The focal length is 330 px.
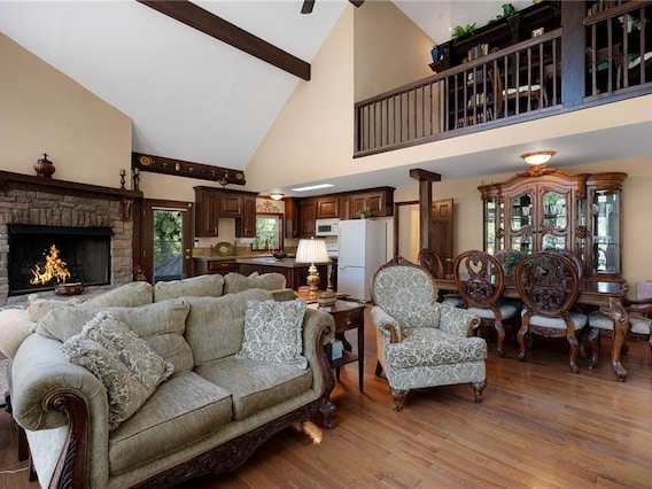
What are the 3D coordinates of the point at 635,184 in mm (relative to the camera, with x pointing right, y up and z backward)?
(3980, 775, -4119)

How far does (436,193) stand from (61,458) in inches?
226

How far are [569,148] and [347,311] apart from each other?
10.2 feet

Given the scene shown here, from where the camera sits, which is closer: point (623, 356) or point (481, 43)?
point (623, 356)

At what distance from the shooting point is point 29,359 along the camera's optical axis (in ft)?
4.87

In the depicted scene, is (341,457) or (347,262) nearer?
(341,457)

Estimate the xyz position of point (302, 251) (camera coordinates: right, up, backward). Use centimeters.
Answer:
(-21, -7, -303)

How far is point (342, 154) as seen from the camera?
5130 mm

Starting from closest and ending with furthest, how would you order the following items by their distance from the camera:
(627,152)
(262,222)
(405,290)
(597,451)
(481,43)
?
(597,451)
(405,290)
(627,152)
(481,43)
(262,222)

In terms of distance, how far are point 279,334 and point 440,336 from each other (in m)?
1.31

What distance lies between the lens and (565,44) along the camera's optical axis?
307cm

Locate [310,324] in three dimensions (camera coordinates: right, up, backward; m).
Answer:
(-0.10, -0.54, -2.24)

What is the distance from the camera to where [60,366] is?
4.44 feet

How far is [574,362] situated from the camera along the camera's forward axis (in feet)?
9.93

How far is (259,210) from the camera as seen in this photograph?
770 centimetres

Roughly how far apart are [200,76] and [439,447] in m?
5.63

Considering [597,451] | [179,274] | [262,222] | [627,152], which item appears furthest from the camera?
[262,222]

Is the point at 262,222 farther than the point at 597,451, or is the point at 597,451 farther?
the point at 262,222

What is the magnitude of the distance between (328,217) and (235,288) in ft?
15.6

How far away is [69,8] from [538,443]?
20.1ft

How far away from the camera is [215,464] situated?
168 centimetres

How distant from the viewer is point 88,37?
4302mm

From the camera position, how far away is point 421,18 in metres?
6.15
